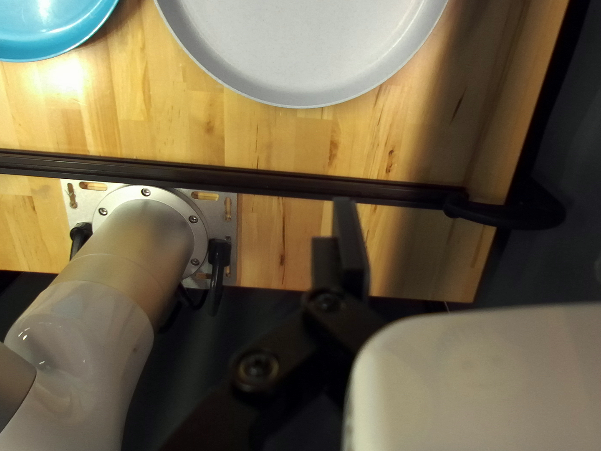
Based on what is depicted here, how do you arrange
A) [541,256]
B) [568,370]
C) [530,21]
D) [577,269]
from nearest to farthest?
1. [568,370]
2. [530,21]
3. [577,269]
4. [541,256]

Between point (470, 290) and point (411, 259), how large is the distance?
0.085 m

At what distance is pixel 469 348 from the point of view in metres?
0.072

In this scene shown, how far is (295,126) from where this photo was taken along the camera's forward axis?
43.5 cm

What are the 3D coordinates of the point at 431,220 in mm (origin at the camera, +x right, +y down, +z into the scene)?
(141, -6, 477)

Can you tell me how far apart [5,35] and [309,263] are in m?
0.369

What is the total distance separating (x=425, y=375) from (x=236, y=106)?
15.45 inches

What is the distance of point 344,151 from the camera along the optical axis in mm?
445

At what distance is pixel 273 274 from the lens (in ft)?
1.718

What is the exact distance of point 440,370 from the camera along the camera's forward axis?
69 millimetres

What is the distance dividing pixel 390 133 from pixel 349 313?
1.187 feet

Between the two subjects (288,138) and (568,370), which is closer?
(568,370)

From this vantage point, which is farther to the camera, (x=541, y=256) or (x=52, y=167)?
(x=541, y=256)

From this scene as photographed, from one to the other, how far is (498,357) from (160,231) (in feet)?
1.269

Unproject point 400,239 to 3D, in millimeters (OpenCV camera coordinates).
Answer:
(110, 16, 491)

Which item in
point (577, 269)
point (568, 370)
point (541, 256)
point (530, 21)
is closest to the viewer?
point (568, 370)

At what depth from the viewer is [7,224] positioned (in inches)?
19.67

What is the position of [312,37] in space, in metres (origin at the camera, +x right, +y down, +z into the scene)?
(0.011, -0.168, 0.394)

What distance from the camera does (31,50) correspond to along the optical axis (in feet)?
1.286

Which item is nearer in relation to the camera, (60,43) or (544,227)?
(60,43)

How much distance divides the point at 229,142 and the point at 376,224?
0.178 metres

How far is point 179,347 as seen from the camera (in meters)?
0.622

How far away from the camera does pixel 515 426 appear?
6.1 centimetres
